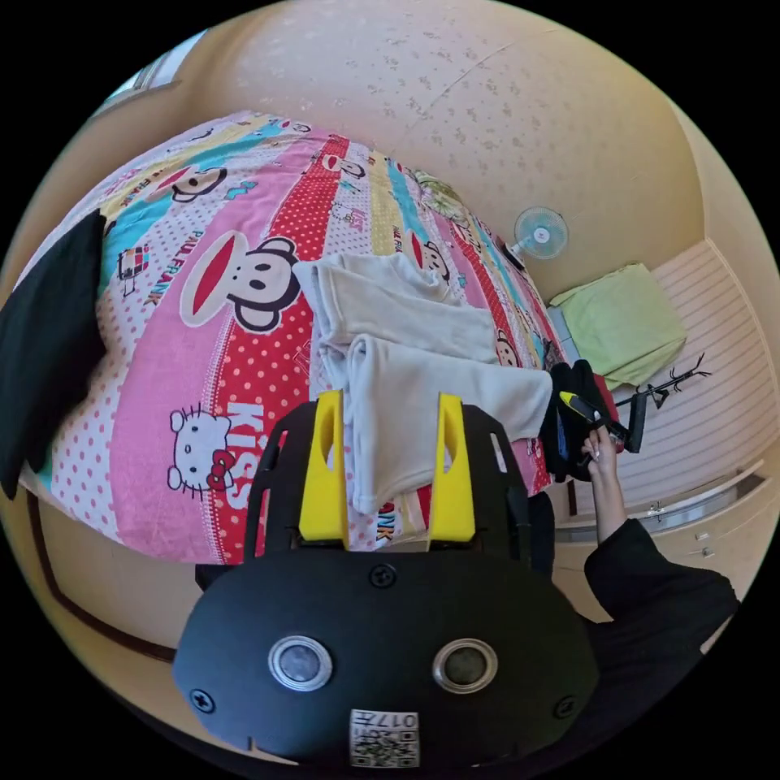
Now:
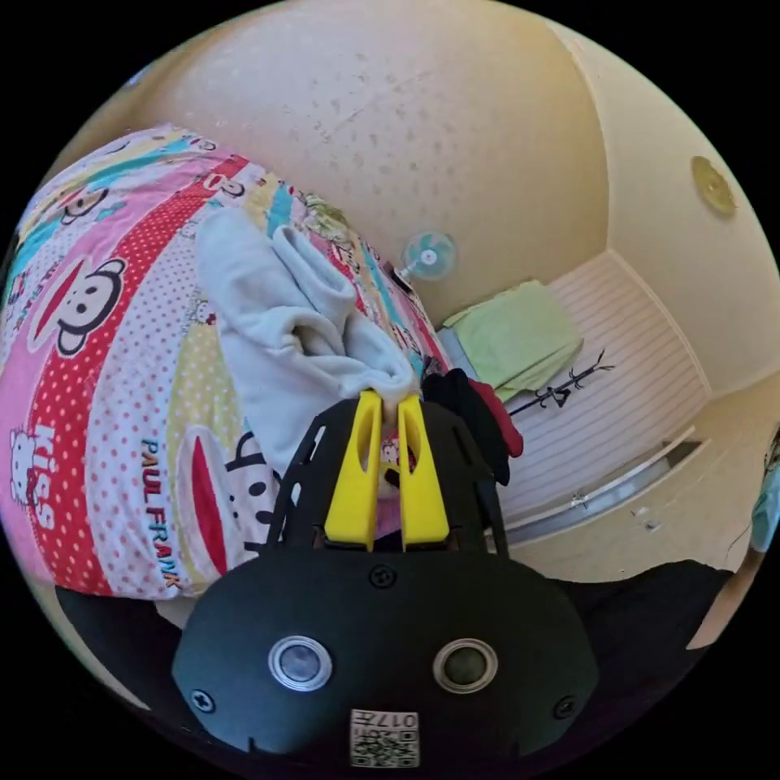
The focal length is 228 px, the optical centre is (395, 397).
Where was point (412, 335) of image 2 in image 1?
[531, 317]
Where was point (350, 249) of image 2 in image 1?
[468, 227]
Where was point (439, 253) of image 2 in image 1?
[552, 232]
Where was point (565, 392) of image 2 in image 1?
[664, 393]
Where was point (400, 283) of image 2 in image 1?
[513, 260]
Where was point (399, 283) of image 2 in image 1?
[512, 260]
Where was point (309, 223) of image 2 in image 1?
[427, 202]
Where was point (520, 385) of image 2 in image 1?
[623, 378]
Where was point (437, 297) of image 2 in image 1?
[549, 276]
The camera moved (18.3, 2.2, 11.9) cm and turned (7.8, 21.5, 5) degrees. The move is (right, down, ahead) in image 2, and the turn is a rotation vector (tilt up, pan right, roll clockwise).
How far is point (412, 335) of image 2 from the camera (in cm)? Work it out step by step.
In image 1: (531, 317)
Lens distortion: too large to triangulate
Depth by eye ≈ 134.6 cm
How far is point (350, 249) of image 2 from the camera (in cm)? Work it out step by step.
In image 1: (468, 227)
Lens distortion: too large to triangulate
Depth by eye ≈ 129.2 cm
